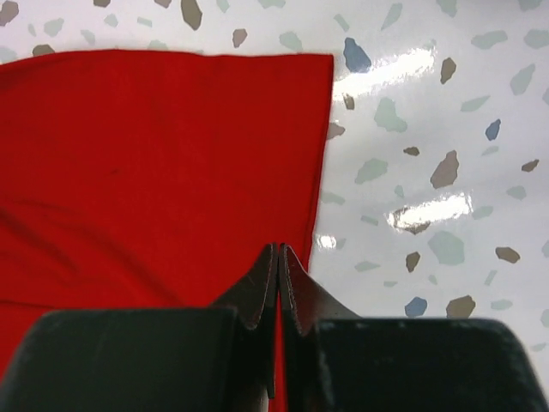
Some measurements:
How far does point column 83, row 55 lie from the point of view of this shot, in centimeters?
22.0 cm
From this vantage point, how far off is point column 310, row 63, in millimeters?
193 mm
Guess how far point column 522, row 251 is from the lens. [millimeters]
192 mm
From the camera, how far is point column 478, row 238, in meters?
0.195 m
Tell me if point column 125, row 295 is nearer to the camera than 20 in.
Yep
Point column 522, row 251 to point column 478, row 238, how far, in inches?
1.0 in
